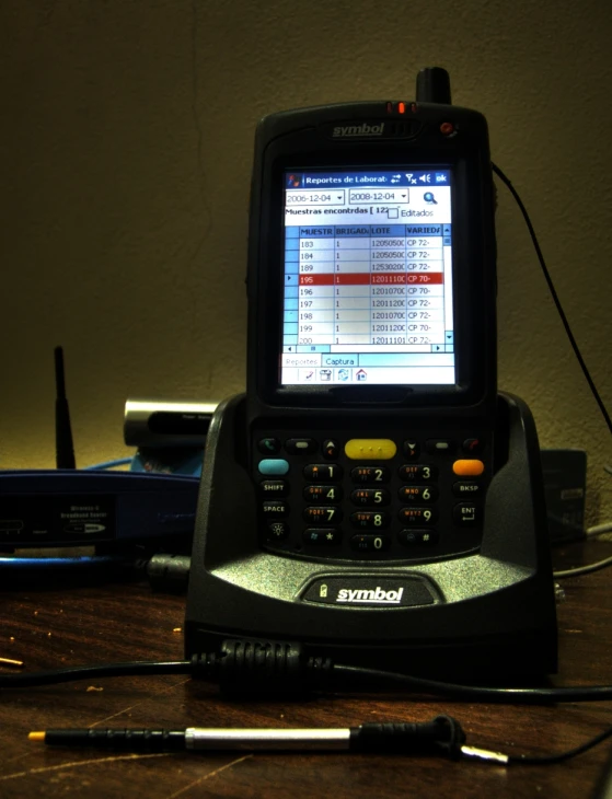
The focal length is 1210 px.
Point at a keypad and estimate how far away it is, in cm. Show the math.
Pixel: (372, 494)
Endpoints: (258, 491), (484, 494)
Apparent span = sqrt((484 - 258)**2 + (494 - 491)**2) = 226 px
True span ~ 7.4 cm
Depth = focal length * true span / apparent span = 1210 * 7.4 / 226 = 39.6 cm
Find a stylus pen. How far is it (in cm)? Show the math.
Pixel: (272, 739)
Endpoints: (32, 739), (462, 739)
Apparent span = 462 - 32 = 430 px
True span ~ 11.1 cm
Depth = focal length * true span / apparent span = 1210 * 11.1 / 430 = 31.2 cm
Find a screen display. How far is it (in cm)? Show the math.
Pixel: (368, 277)
Endpoints: (364, 382), (372, 170)
Apparent span = sqrt((372 - 364)**2 + (382 - 170)**2) = 212 px
True span ~ 7.4 cm
Depth = focal length * true span / apparent span = 1210 * 7.4 / 212 = 42.2 cm
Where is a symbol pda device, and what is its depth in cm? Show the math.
Pixel: (373, 410)
Endpoints: (365, 104), (382, 664)
Apparent span = sqrt((382 - 365)**2 + (664 - 104)**2) = 560 px
True span ~ 18.6 cm
Depth = focal length * true span / apparent span = 1210 * 18.6 / 560 = 40.2 cm
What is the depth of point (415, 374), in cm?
41.4
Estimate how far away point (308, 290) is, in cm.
42.0
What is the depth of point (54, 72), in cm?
66.8
